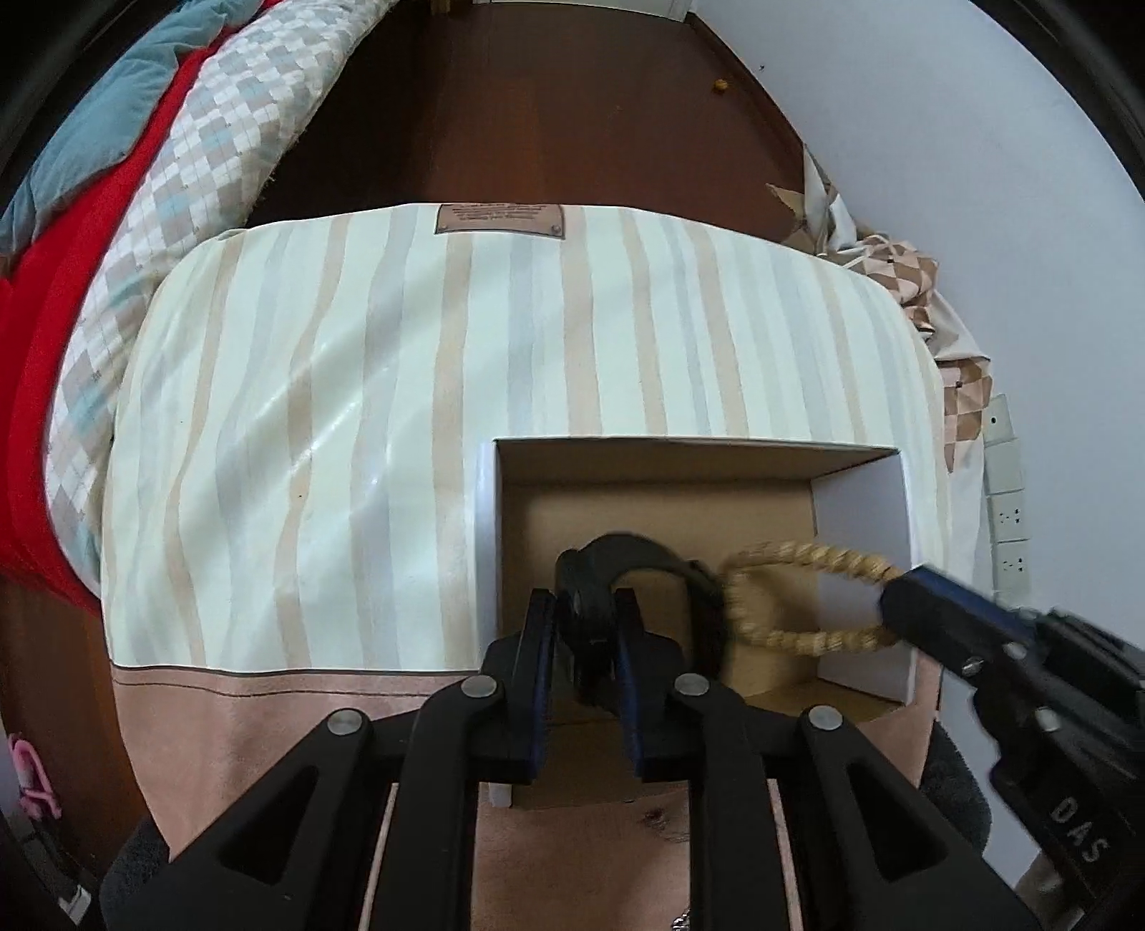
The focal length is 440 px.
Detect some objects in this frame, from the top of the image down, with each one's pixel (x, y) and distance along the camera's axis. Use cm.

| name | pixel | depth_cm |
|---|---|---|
| striped fabric cover | [306, 410] | 18.3 |
| open cardboard box | [708, 501] | 20.9 |

